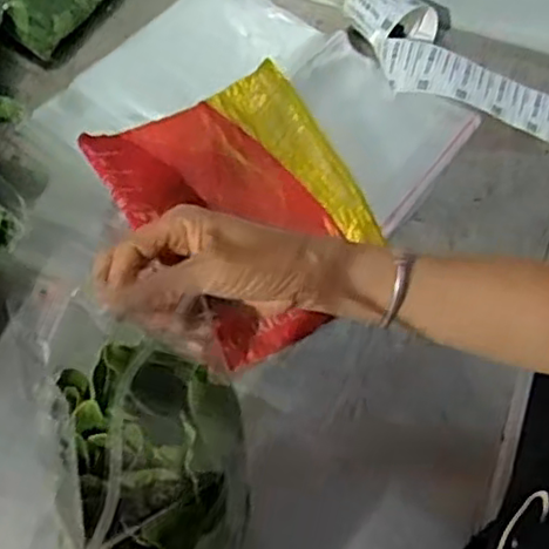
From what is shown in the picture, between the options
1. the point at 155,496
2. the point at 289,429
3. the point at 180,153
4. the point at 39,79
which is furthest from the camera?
the point at 39,79

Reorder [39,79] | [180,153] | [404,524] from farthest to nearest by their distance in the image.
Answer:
[39,79] > [180,153] > [404,524]

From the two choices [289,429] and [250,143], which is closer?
[289,429]

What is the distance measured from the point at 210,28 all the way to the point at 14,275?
39.5 cm

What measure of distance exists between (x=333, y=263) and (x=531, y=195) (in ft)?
1.428

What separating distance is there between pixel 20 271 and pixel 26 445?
0.565ft

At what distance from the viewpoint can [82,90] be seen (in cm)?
88.2

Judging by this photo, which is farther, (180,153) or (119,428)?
(180,153)

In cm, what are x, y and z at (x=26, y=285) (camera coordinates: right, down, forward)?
(-23.7, 1.1, 74.7)

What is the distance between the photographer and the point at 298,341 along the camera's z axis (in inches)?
27.91

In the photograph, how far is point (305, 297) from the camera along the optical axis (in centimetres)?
46.9

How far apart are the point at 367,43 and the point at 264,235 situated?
535 mm

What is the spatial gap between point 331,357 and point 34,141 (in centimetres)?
41.4

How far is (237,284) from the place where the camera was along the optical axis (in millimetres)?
436

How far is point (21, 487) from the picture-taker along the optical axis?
2.129ft

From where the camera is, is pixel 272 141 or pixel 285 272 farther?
pixel 272 141

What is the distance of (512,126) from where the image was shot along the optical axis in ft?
2.670

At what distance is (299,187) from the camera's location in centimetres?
78.7

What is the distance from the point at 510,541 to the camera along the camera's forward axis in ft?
1.364

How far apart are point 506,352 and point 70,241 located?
47.2cm

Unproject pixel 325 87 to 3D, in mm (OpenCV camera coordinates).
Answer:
(58, -213, 878)

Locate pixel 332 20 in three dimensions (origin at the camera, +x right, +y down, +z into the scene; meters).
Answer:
(0.072, -0.312, 0.945)

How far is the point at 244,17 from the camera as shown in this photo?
3.141ft
